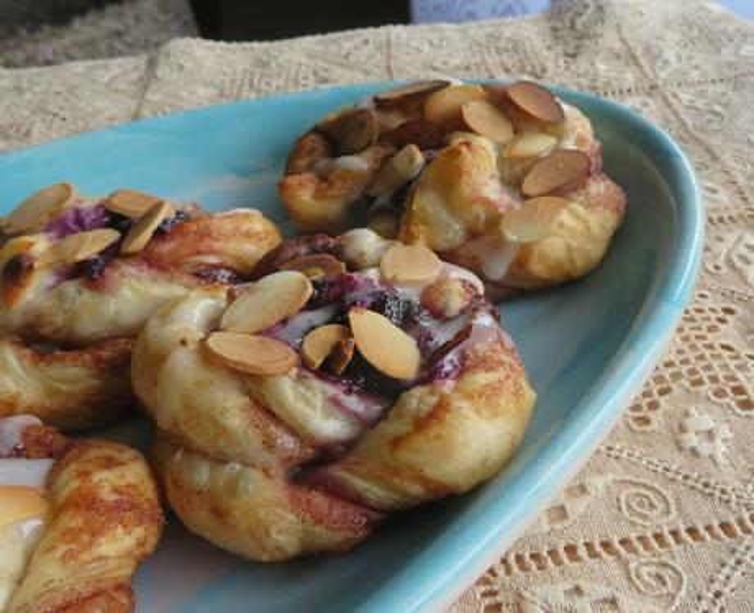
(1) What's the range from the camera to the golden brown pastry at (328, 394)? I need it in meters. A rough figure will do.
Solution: 0.29 m
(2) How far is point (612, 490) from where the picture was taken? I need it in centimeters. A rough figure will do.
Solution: 33 cm
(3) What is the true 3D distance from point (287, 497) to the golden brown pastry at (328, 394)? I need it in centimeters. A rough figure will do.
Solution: 2 cm
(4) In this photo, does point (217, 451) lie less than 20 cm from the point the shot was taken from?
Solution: No
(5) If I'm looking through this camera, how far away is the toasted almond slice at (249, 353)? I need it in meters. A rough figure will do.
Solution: 0.30 m
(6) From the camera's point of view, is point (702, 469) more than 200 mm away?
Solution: Yes
